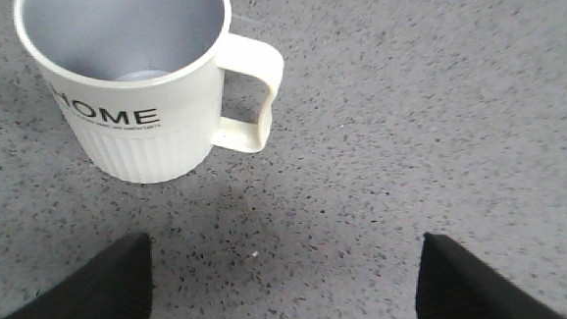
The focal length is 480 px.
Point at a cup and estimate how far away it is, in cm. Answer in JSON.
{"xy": [124, 16], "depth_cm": 25.1}
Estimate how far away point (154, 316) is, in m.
0.233
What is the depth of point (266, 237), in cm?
26.0
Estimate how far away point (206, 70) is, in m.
0.197
